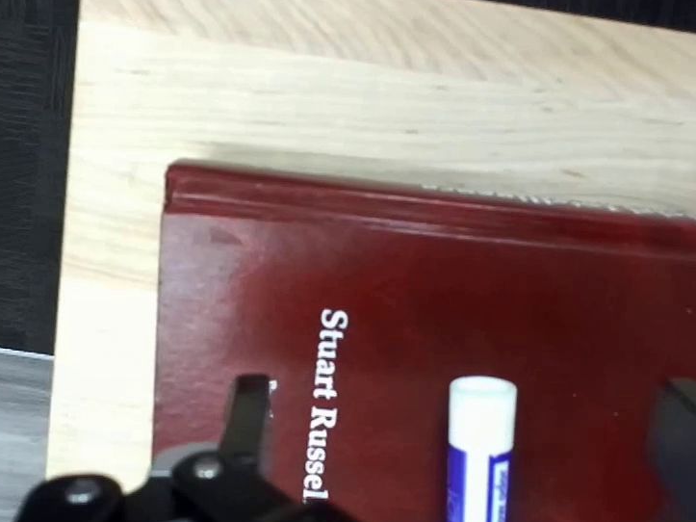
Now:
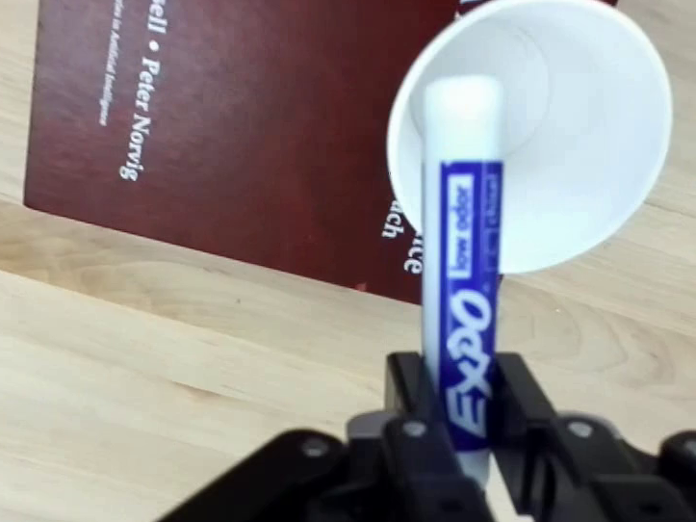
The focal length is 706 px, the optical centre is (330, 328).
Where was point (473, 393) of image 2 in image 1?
moved
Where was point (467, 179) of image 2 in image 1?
moved
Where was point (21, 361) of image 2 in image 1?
out of view
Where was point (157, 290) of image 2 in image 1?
out of view
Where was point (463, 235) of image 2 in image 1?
moved
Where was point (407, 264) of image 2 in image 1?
out of view
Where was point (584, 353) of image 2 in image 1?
out of view
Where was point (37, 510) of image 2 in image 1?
out of view
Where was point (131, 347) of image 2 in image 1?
out of view
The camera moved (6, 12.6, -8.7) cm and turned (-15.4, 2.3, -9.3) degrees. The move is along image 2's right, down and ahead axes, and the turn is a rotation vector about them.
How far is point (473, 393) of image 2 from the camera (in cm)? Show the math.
Match in image 1: it moved, so can't triangulate
Estimated depth: about 15.9 cm
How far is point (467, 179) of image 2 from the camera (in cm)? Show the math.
Match in image 1: it moved, so can't triangulate
Estimated depth: about 14.8 cm
